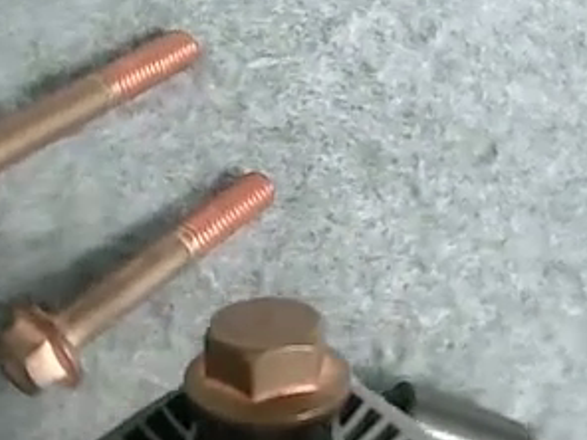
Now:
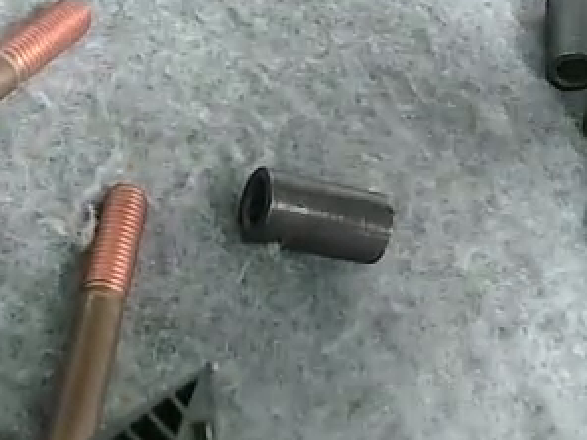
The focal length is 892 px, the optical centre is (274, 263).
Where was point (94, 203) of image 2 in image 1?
hidden
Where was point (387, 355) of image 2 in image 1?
out of view
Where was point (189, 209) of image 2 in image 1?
hidden
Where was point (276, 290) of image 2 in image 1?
out of view
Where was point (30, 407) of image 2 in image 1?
out of view
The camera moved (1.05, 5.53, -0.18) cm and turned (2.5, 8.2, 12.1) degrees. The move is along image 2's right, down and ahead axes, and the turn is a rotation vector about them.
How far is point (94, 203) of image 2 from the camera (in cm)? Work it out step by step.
Same point in image 1: hidden, so can't triangulate
Estimated depth ≈ 19.9 cm
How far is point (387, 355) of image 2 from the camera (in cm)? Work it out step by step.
Same point in image 1: out of view, so can't triangulate
Estimated depth ≈ 21.7 cm
